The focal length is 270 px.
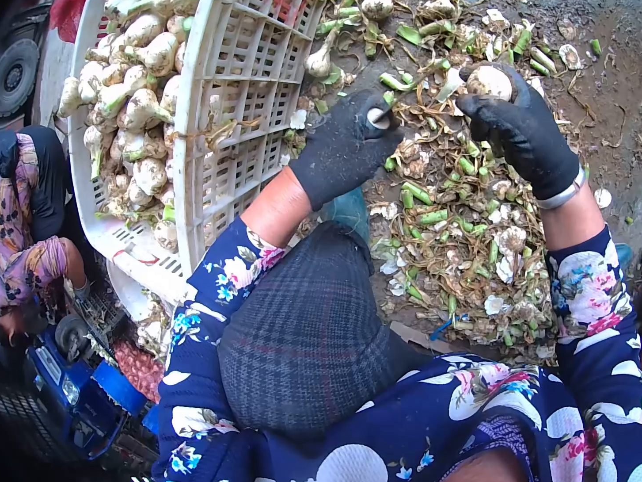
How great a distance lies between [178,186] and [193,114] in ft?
0.233

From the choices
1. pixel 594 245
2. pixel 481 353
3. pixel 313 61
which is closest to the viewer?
pixel 594 245

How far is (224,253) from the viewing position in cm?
25.4

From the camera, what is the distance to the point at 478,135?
0.233 m

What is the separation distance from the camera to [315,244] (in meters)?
0.318

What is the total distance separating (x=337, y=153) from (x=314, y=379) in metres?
0.181

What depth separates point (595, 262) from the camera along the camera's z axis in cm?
14.7

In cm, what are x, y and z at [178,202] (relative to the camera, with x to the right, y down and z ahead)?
(-15.0, -3.8, 25.2)

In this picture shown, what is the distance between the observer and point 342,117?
0.723 ft

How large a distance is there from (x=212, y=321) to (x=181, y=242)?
99 millimetres

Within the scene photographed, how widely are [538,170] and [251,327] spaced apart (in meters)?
0.268

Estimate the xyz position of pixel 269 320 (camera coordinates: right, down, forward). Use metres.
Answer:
(-0.040, 0.059, 0.196)

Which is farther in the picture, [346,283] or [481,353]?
[481,353]

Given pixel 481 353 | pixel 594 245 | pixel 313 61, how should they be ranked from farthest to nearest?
pixel 481 353, pixel 313 61, pixel 594 245

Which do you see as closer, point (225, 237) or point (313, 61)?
point (225, 237)

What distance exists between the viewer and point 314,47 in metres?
0.388

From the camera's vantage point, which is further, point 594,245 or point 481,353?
point 481,353

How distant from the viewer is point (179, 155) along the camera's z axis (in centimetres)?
22.5

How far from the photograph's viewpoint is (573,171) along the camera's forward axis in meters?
0.148

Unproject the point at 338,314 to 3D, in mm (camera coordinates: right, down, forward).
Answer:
(13, 58, 211)

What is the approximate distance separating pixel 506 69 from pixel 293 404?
32.4 cm

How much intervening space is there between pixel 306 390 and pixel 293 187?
0.168m

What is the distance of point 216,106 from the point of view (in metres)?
0.270
